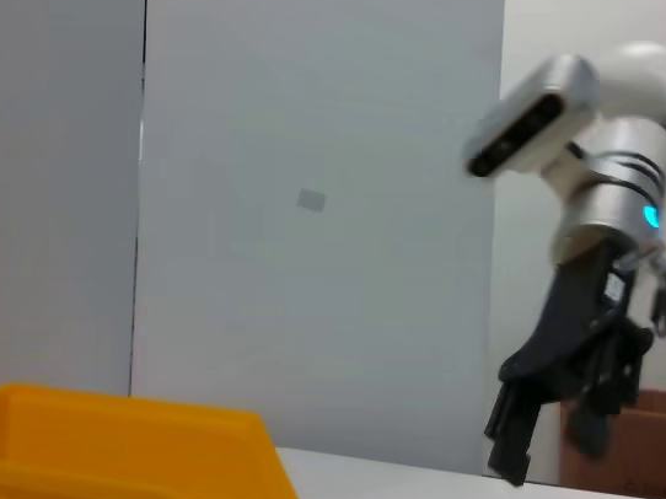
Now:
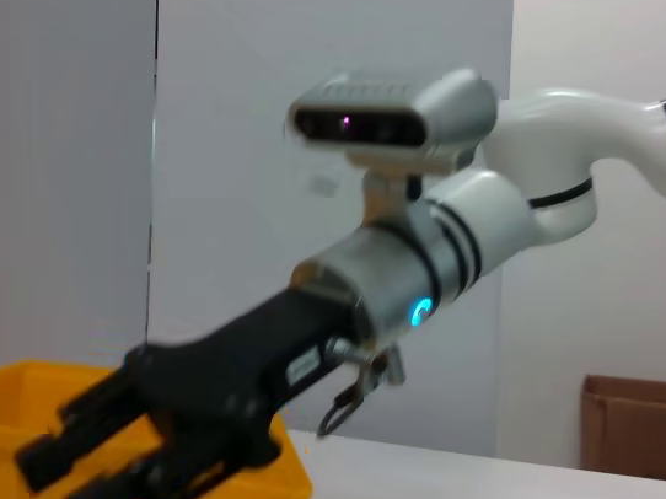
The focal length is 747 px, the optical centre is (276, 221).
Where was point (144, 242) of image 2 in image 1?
[130, 256]
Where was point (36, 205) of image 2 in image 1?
[21, 221]
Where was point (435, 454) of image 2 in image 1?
[424, 473]
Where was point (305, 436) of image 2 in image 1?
[296, 455]
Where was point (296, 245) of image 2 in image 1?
[285, 259]
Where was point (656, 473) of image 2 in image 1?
[635, 481]
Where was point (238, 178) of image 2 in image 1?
[227, 192]
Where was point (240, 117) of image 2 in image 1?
[228, 130]
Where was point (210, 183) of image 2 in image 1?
[198, 196]
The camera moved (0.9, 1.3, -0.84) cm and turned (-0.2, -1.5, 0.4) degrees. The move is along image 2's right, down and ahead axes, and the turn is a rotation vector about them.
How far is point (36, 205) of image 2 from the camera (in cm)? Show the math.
In image 1: (21, 221)
Lens distortion: small
Without the rotation = (21, 221) rotated by (0.2, 1.5, -0.4) degrees = (43, 220)
Disparity in y = 220 - 205 = 15 px
Pixels from centre = 220 - 221 = -1 px
Depth = (focal length · move down - pixels from centre · move ahead) / disparity = (747 · 1.3 - (-1) · (-0.84)) / 15 = (971.1 - 0.84) / 15 = 970.26 / 15 = 64.7 cm
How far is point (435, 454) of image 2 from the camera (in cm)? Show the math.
In image 1: (424, 473)
Lens distortion: small
Without the rotation = (424, 473) rotated by (0.2, 1.5, -0.4) degrees = (446, 470)
Disparity in y = 470 - 454 = 16 px
Pixels from centre = 470 - 221 = 249 px
Depth = (focal length · move down - pixels from centre · move ahead) / disparity = (747 · 1.3 - 249 · (-0.84)) / 16 = (971.1 - (-209.16)) / 16 = 1180.26 / 16 = 73.8 cm
